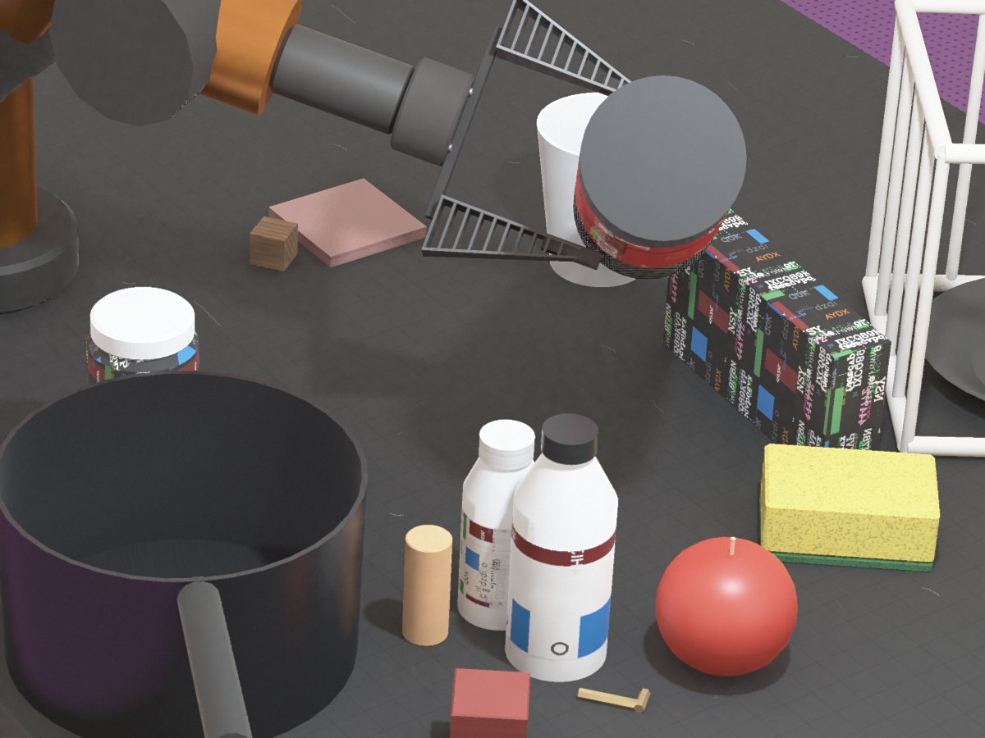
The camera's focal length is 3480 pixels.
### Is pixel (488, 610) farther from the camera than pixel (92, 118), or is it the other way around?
pixel (92, 118)

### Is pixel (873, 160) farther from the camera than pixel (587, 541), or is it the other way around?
pixel (873, 160)

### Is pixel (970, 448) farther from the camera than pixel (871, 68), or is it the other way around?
pixel (871, 68)

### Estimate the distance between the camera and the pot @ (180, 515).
1.99 m

